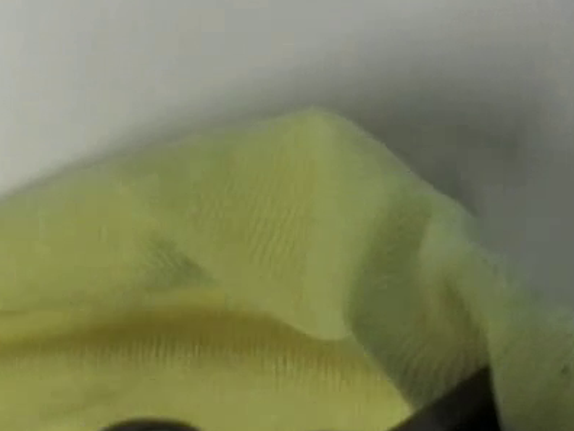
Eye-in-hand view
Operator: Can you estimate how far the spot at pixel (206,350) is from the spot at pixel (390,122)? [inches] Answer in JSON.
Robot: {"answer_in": 3.0}
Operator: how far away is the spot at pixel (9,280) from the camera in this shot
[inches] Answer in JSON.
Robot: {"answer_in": 10.7}
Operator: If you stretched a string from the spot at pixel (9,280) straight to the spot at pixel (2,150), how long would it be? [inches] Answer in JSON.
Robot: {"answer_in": 1.4}
